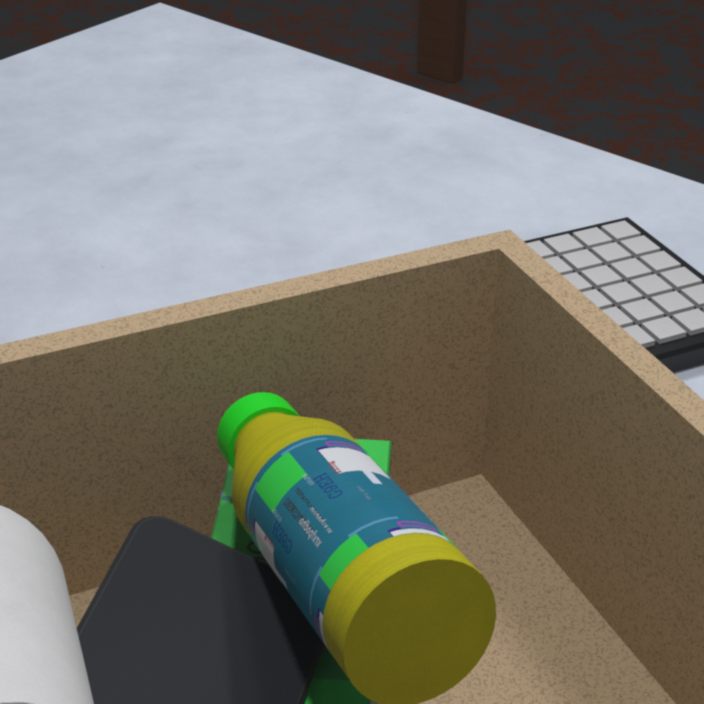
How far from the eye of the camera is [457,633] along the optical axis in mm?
390

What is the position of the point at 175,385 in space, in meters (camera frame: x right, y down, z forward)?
(-0.067, 0.013, 0.530)

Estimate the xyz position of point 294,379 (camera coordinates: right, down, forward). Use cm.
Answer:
(-2.3, 1.1, 55.3)

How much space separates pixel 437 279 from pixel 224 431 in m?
0.120

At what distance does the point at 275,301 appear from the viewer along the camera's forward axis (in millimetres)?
529

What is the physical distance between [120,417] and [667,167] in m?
2.632

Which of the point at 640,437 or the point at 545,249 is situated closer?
the point at 640,437

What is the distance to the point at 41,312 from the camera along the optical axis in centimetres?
74.4

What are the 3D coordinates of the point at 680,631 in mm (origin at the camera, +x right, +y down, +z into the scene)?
(119, 101, 503)

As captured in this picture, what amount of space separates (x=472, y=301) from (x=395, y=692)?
220 millimetres

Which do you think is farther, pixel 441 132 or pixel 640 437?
pixel 441 132

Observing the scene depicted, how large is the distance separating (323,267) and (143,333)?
0.929 ft

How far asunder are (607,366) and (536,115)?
2.795 meters

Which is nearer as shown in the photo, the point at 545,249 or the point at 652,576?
the point at 652,576

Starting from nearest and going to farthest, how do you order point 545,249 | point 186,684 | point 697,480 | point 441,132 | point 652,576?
1. point 186,684
2. point 697,480
3. point 652,576
4. point 545,249
5. point 441,132

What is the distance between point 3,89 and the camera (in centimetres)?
98.8

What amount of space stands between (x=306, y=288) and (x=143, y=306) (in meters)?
0.233

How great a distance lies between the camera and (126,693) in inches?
15.77

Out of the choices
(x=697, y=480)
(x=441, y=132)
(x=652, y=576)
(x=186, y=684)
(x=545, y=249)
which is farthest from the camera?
(x=441, y=132)

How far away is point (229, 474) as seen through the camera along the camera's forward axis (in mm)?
513

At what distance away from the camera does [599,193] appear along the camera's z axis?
86.4 cm

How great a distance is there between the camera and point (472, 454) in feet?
2.033

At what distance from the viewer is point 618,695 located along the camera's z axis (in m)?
0.521
